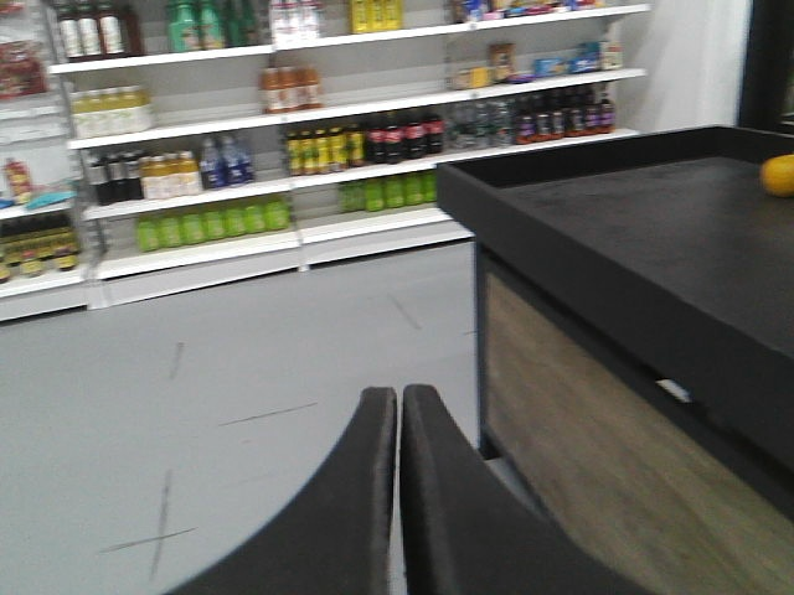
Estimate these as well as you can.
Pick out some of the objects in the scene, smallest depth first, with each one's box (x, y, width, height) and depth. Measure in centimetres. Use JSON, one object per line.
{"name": "green bottle", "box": [167, 0, 34, 52], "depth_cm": 264.0}
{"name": "white shelf", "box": [48, 45, 226, 29], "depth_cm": 264.9}
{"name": "green bottle", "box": [200, 0, 25, 50], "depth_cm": 267.3}
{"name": "white shelf", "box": [96, 229, 203, 50], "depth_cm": 268.6}
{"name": "green bottle", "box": [136, 217, 24, 35], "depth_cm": 272.7}
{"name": "green bottle", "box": [223, 0, 21, 47], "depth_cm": 279.4}
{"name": "green bottle", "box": [202, 205, 25, 35], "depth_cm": 299.0}
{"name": "green bottle", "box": [223, 202, 23, 35], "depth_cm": 300.5}
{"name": "green bottle", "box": [243, 200, 24, 34], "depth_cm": 302.9}
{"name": "green bottle", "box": [365, 178, 20, 34], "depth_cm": 321.6}
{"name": "green bottle", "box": [386, 175, 18, 33], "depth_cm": 323.6}
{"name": "green bottle", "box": [403, 172, 21, 34], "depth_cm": 325.4}

